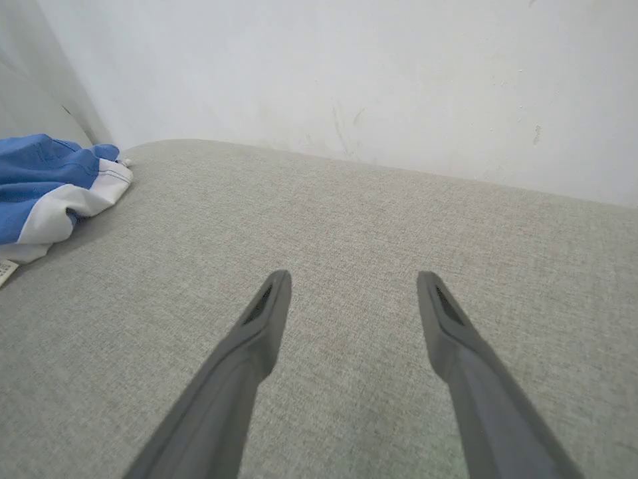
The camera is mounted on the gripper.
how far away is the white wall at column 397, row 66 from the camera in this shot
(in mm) That's 373mm.
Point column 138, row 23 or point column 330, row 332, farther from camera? Farther: point column 138, row 23
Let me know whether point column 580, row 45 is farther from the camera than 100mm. Yes.
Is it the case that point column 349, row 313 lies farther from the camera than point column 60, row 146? No.
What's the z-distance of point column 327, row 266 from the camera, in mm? That's 190mm.
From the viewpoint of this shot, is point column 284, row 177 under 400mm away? Yes.
